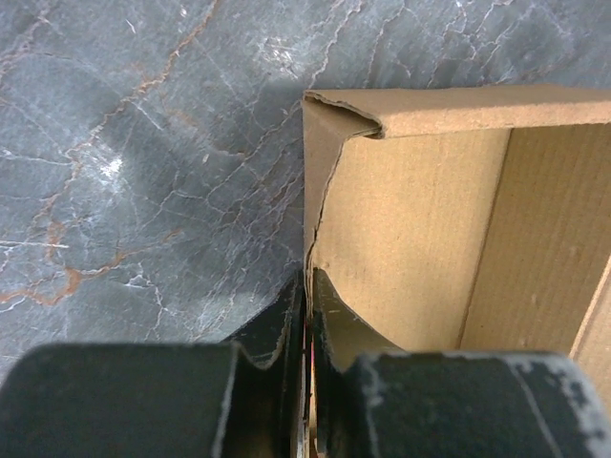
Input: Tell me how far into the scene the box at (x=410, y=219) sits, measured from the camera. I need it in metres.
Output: 0.151 m.
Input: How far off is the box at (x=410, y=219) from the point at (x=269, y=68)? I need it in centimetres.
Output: 7.9 cm.
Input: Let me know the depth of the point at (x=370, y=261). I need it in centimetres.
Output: 15.5 cm.
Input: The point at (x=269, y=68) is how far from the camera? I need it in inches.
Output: 4.6 in.
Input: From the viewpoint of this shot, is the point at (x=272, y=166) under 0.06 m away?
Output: No.
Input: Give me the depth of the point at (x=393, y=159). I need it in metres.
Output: 0.137 m.
